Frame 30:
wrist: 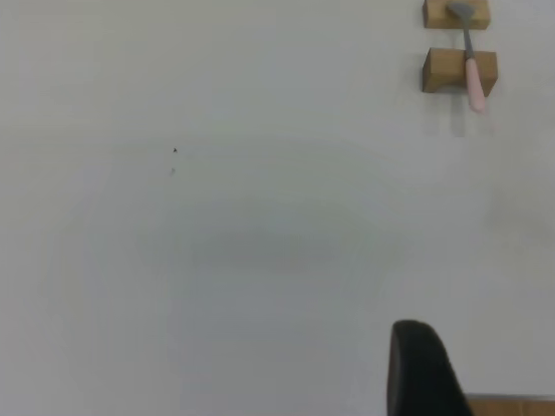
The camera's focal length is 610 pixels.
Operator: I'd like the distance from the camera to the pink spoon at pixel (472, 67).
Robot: Roughly 54.3 centimetres.
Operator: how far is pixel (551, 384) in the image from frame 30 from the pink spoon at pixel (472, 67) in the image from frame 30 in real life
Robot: Roughly 27.1 centimetres.
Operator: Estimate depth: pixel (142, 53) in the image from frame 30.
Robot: Roughly 60.3 centimetres.
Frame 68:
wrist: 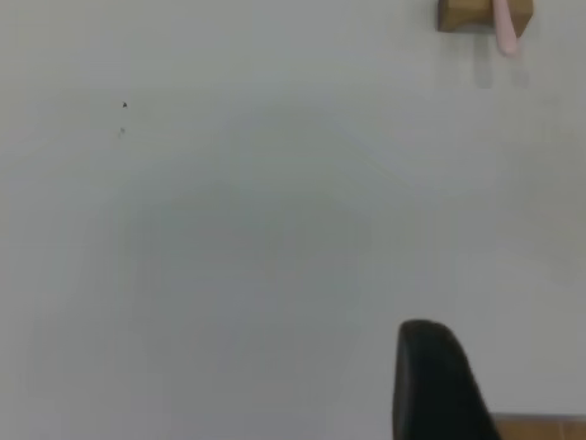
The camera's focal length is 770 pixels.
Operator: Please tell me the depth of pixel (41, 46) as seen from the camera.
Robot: Roughly 55.9 centimetres.
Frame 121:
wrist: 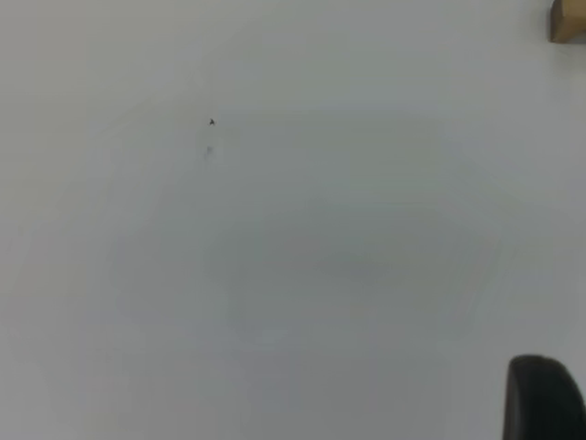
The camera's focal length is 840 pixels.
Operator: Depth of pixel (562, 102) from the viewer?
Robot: Roughly 54.0 centimetres.
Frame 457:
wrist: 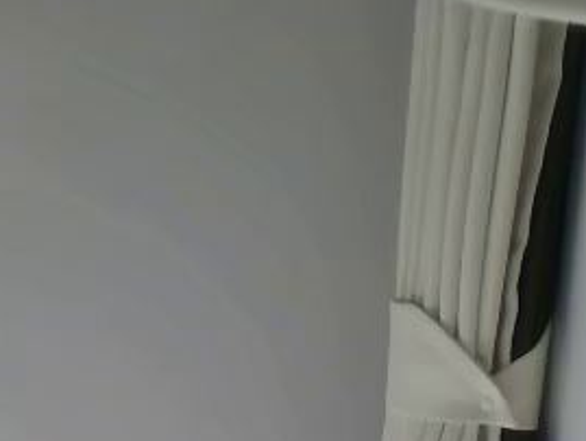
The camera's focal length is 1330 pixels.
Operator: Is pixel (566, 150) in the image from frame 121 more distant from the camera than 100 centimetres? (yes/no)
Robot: No.
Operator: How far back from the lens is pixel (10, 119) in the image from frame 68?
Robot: Roughly 53.1 centimetres.
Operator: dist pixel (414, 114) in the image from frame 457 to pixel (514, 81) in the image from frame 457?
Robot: Roughly 13.1 centimetres.
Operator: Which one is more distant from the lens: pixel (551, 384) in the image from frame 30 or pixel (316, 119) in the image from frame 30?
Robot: Pixel (316, 119) in the image from frame 30.
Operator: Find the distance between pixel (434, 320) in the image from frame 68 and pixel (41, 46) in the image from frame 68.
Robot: Roughly 33.8 centimetres.
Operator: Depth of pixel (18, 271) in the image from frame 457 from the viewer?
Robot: Roughly 135.4 centimetres.
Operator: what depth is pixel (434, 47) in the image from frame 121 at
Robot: Roughly 56.9 centimetres.
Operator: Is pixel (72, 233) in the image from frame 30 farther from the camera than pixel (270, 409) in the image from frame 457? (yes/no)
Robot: No.
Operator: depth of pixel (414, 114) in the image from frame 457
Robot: Roughly 123.4 centimetres.
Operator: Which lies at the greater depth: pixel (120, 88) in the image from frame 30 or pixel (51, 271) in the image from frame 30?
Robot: Pixel (120, 88) in the image from frame 30.
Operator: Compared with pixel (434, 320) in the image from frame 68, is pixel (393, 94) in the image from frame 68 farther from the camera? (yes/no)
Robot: Yes.
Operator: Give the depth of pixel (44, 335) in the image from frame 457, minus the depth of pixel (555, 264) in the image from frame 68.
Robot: 86.5 centimetres.
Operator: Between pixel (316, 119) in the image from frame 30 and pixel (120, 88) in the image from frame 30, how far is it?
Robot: Roughly 18.6 centimetres.
